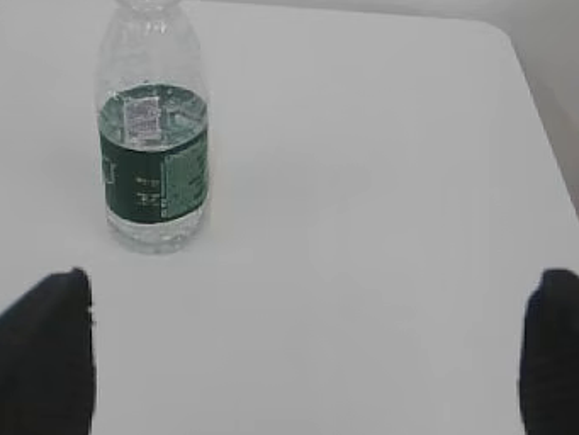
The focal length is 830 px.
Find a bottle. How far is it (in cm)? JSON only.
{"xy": [148, 82], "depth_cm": 43.7}
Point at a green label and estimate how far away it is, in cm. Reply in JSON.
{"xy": [151, 187], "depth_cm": 46.0}
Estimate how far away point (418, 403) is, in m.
0.429
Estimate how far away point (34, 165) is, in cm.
54.1
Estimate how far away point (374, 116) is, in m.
0.618
